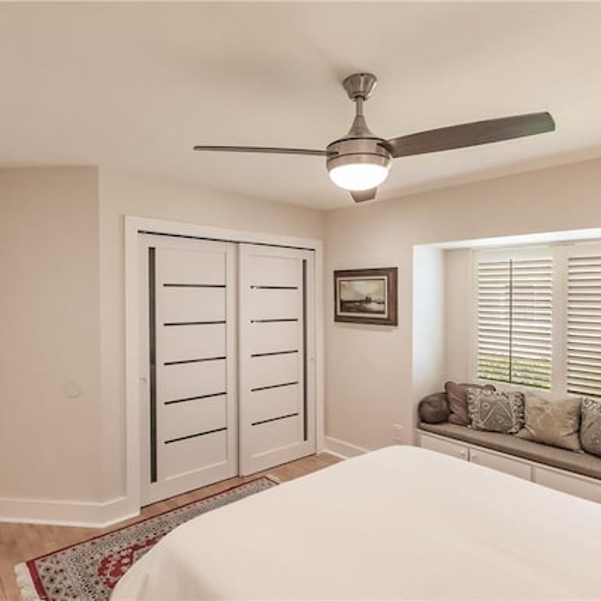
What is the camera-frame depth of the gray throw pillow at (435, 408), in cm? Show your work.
Edges: (417, 408), (449, 408)
Real size across the line of sight ~ 27.0 cm
Size in the image = 449 - 417 = 32 px
Focal length ~ 420 px
Distance from the camera = focal length * real size / size in the image = 420 * 27.0 / 32 = 354.4 cm
